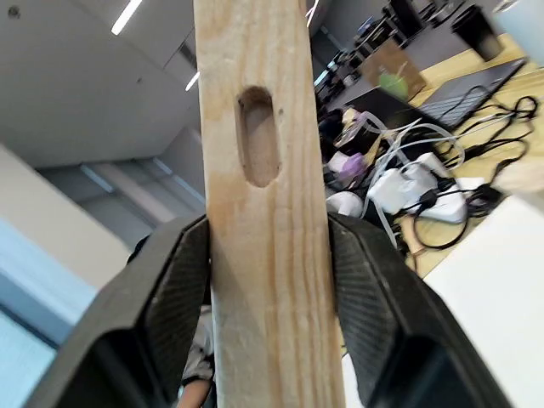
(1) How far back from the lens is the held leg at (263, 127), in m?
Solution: 0.092 metres.
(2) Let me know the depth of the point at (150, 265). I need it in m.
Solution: 0.062 metres.
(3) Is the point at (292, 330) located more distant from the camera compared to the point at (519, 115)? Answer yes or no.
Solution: No.
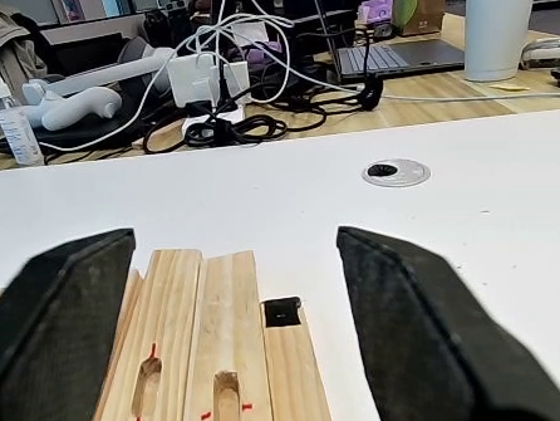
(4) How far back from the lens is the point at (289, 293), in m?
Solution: 0.240 metres.
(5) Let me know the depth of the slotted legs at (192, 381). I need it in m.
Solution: 0.164 metres.
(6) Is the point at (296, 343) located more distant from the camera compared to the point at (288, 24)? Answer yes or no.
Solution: No.
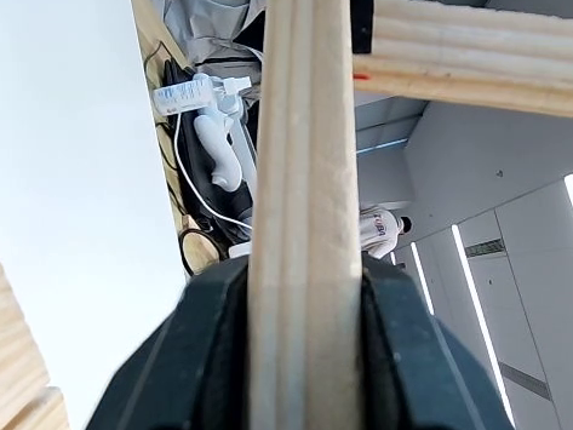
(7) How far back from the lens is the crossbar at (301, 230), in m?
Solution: 0.078 metres.
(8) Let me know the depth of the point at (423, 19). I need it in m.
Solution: 0.130 metres.
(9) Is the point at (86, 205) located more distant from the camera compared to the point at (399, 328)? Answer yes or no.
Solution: Yes.
